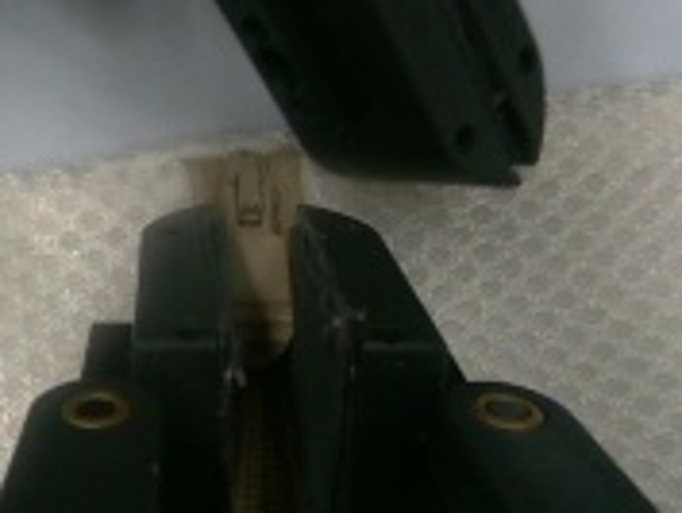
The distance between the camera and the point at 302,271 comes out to 87 millimetres.
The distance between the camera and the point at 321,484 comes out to 75 millimetres.
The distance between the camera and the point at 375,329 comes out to 70 millimetres.
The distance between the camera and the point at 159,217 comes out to 104 millimetres.
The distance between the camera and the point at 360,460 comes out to 71 millimetres.
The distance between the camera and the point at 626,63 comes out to 137 millimetres.
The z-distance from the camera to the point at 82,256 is 110 millimetres.
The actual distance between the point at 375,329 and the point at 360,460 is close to 11 millimetres.
